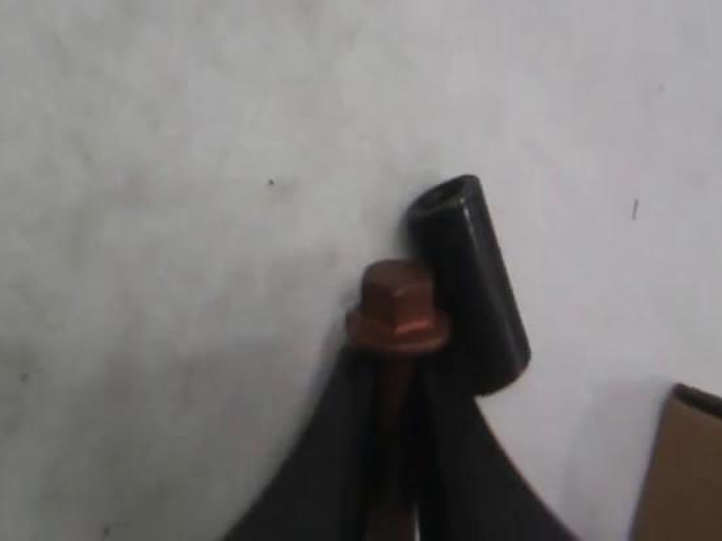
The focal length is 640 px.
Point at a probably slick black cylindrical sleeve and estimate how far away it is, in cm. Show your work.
Location: (466, 277)
Opposite edges: (436, 185), (498, 390)
Apparent size = sqrt((498 - 436)^2 + (390 - 185)^2) = 214 px
Actual size ≈ 4.2 cm
Distance = focal length * actual size / apparent size = 640 * 4.2 / 214 = 12.6 cm
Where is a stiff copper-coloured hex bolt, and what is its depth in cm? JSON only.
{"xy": [399, 305], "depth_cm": 10.2}
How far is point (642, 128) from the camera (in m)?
0.156
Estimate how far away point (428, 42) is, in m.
0.132
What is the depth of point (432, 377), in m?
0.102
